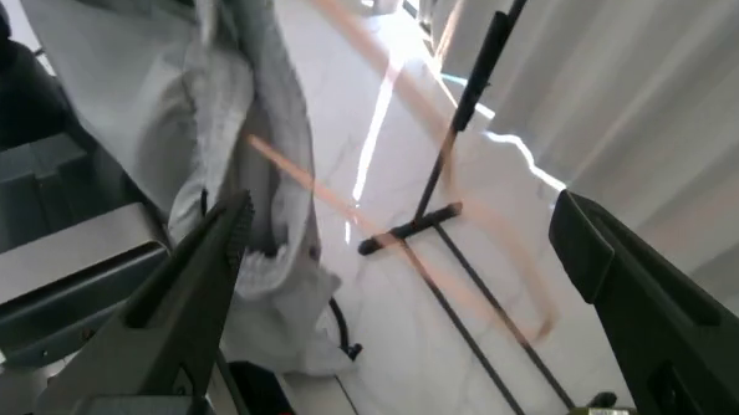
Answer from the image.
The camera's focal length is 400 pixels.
Operator: Please tell me the depth of the spot at pixel (82, 231) as seen from the camera.
Robot: 14.9 inches.
Operator: How far from the camera would you say the spot at pixel (500, 327) is?
Robot: 46.7 inches.
Operator: If I'm looking through this camera, how far away is the spot at pixel (504, 148)?
Robot: 64.3 inches.
Operator: The spot at pixel (343, 21) closer than the spot at pixel (683, 54)? Reply YES or NO.
Robot: NO.
